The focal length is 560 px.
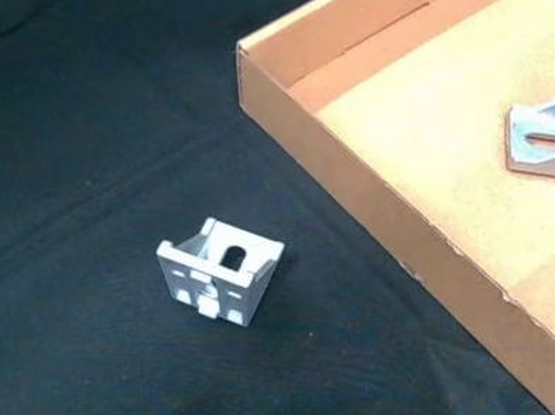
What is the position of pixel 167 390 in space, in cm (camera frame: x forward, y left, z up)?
(20.6, 4.2, -7.0)

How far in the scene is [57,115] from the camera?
276mm

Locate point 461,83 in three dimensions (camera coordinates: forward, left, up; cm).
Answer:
(29.6, -9.4, 6.3)

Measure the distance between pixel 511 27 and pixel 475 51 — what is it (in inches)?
1.22

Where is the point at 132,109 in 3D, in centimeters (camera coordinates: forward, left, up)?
(28.0, 7.3, 4.9)

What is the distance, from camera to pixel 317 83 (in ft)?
0.960

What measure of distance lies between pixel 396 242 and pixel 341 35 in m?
0.119

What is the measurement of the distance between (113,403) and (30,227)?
89 mm

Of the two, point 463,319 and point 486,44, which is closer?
point 463,319

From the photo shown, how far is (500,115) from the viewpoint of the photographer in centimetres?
28.6

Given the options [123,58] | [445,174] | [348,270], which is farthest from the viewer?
[123,58]

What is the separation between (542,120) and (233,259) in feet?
0.533

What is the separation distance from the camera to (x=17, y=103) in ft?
0.913

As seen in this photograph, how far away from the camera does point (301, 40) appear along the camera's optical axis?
273 millimetres

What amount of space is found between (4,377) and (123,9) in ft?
0.696

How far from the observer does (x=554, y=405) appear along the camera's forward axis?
205mm

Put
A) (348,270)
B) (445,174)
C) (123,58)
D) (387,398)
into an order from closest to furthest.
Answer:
(387,398), (348,270), (445,174), (123,58)

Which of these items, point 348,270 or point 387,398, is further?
point 348,270

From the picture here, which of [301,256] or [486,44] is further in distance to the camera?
[486,44]

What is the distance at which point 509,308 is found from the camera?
0.639ft

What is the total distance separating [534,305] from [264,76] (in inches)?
5.83

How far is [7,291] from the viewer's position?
0.735 feet

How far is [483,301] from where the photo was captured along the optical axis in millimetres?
205
